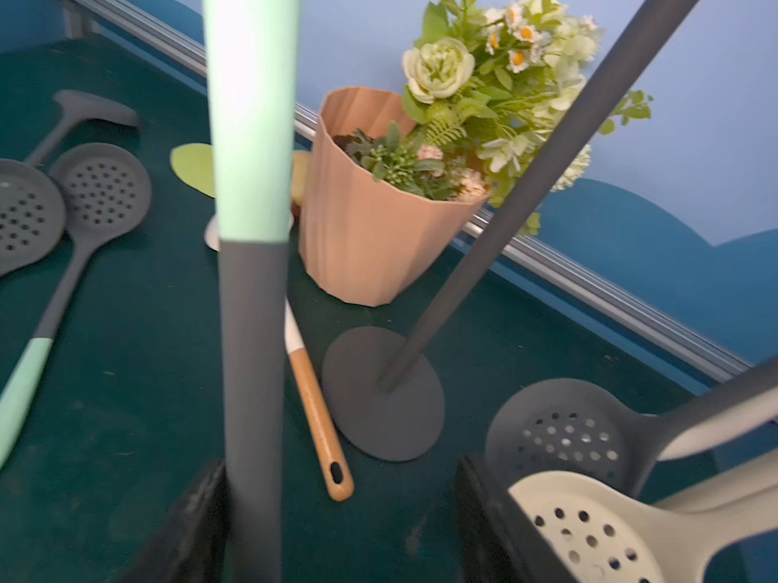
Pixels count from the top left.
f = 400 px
Operator: If the gripper moves 30cm in the direction it points, is it still short of the handle located at x=6, y=418, or not? Reply YES or NO.
Robot: NO.
Operator: Horizontal alignment with the handle located at x=6, y=418 requires moving which way, left or right?
Robot: Left.
